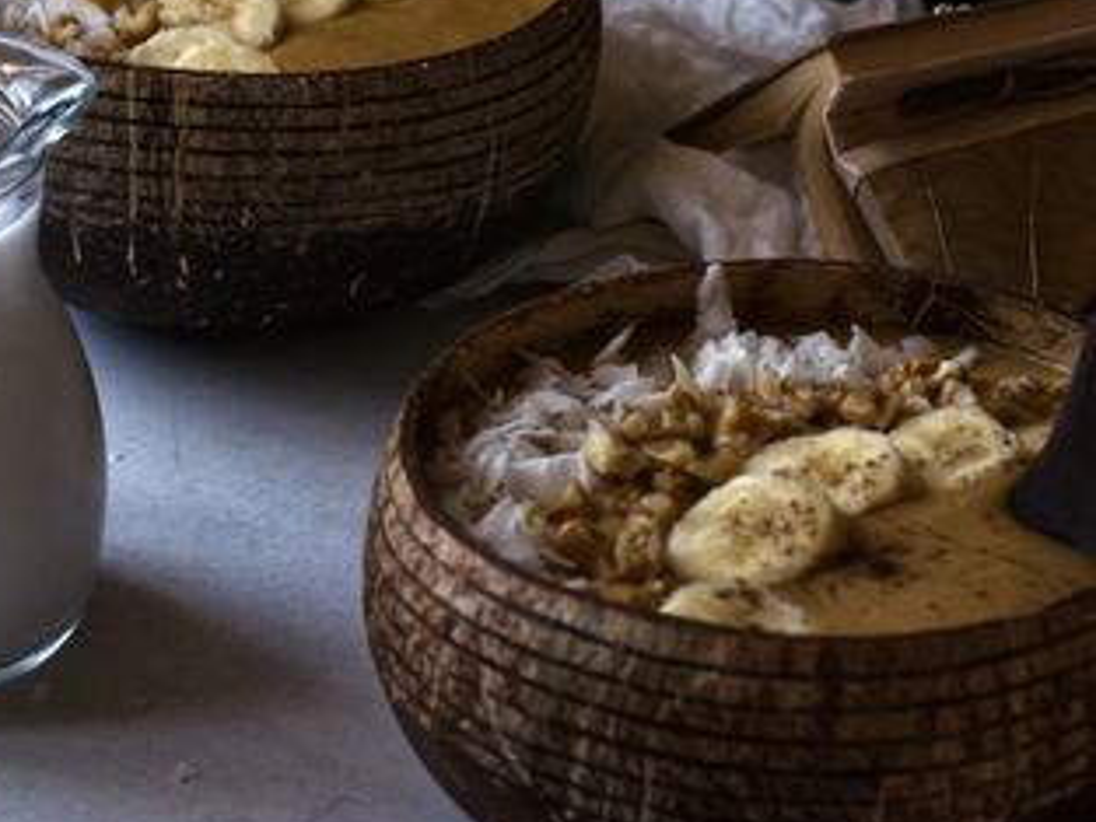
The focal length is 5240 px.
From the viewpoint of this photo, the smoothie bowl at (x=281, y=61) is 102.2 centimeters away.
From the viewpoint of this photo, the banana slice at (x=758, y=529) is 84.8 centimeters away.
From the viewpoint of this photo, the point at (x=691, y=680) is 81.4 centimeters away.
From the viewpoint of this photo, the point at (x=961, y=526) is 86.1 centimeters away.
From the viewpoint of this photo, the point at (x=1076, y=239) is 101.8 centimeters away.
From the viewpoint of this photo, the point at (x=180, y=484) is 98.8 centimeters away.
